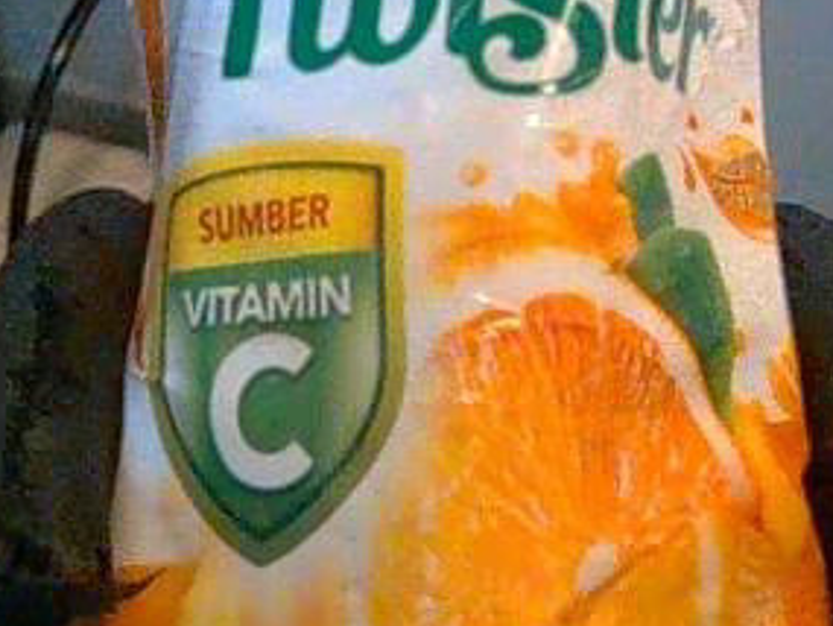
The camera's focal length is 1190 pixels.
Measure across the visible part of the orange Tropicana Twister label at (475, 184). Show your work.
Real span ≈ 4.1 cm
Opposite edges: (156, 184), (773, 184)
Span in the image = 773 - 156 = 617 px
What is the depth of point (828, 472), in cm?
7.2
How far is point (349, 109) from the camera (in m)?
0.07
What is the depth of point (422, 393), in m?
0.07
